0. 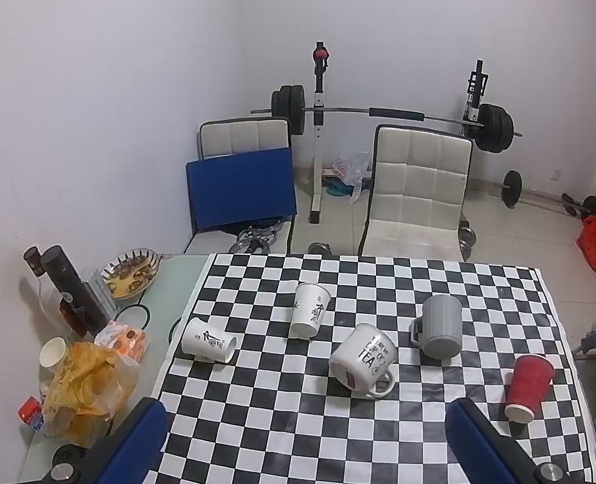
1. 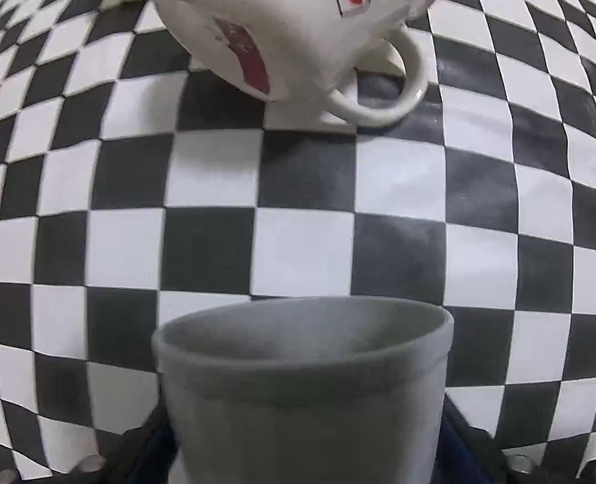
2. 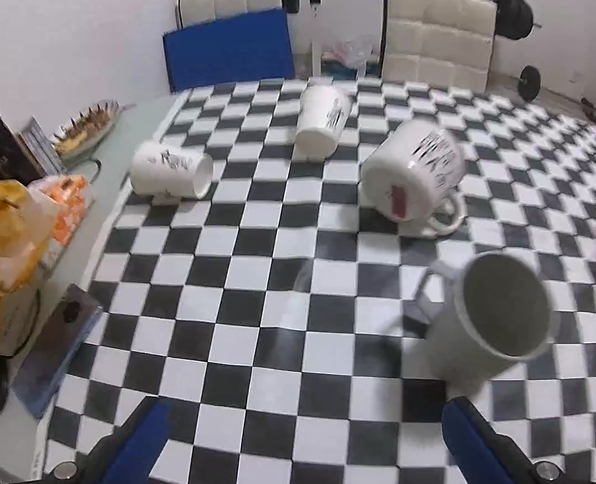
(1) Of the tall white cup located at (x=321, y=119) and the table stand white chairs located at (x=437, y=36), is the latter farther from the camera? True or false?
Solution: true
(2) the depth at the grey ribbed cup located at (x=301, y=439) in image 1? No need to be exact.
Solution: 6 centimetres
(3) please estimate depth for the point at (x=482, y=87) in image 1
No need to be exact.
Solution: 15 centimetres
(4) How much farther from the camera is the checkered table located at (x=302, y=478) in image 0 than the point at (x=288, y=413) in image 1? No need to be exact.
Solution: 38 centimetres
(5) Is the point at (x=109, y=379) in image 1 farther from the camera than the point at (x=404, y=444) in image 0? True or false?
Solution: false
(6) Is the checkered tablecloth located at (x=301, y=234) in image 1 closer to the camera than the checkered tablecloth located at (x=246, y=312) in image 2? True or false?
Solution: true
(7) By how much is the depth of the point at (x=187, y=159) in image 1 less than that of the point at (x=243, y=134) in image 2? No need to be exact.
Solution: 35 centimetres
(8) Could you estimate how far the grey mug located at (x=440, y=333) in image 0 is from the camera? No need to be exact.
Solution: 57 centimetres
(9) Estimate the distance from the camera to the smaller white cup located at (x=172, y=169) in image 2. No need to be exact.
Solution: 38 centimetres
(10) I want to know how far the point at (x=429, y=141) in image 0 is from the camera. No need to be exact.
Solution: 127 centimetres
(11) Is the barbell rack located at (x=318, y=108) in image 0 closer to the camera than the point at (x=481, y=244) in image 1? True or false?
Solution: false
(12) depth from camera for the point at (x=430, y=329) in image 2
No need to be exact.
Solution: 29 centimetres
